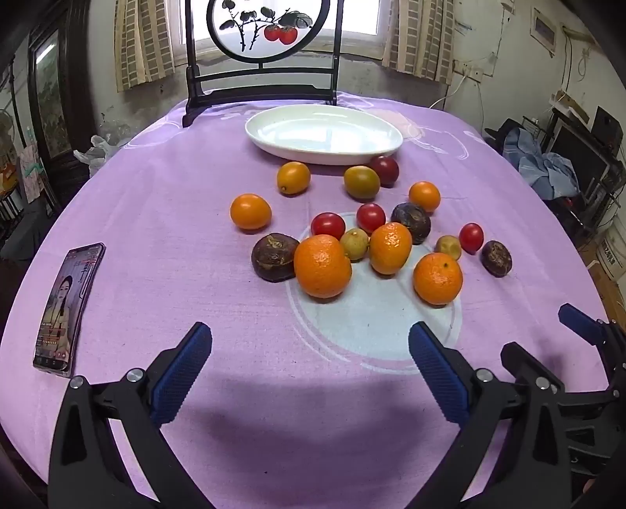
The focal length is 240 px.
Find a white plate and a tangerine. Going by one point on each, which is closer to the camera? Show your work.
White plate: at (305, 133), depth ~ 38.3 cm
Tangerine: at (322, 267), depth ~ 15.9 cm
Depths: 15.9 < 38.3
Answer: tangerine
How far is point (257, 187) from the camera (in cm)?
27.4
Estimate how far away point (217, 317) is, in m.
0.17
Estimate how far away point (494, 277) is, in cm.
20.3
